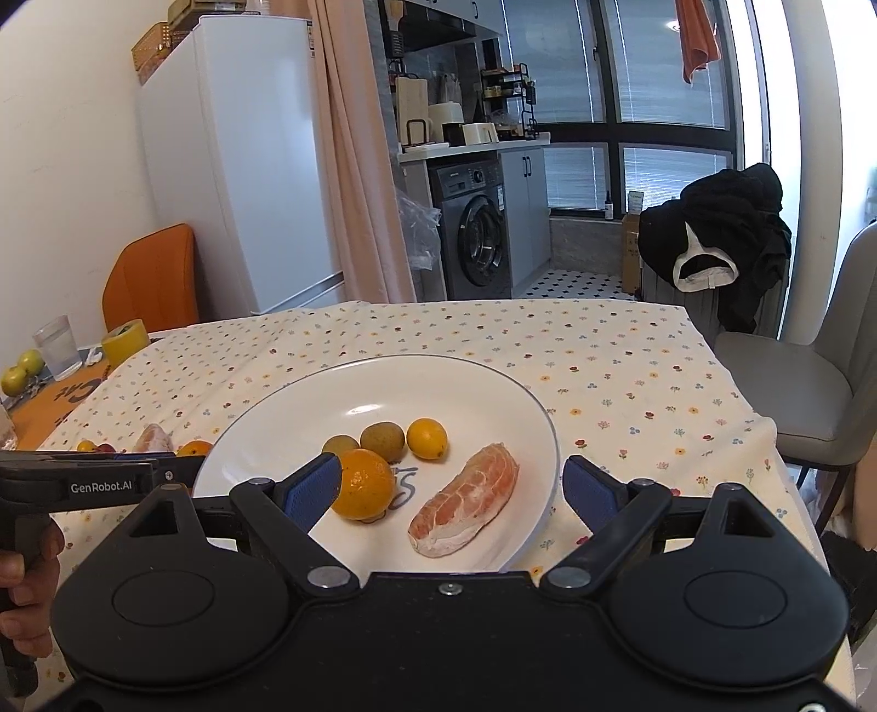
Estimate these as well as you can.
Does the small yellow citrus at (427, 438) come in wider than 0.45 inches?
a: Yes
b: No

a: Yes

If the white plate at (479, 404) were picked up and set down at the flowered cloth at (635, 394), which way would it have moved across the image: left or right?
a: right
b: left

a: right

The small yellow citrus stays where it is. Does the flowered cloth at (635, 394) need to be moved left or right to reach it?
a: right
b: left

b: left

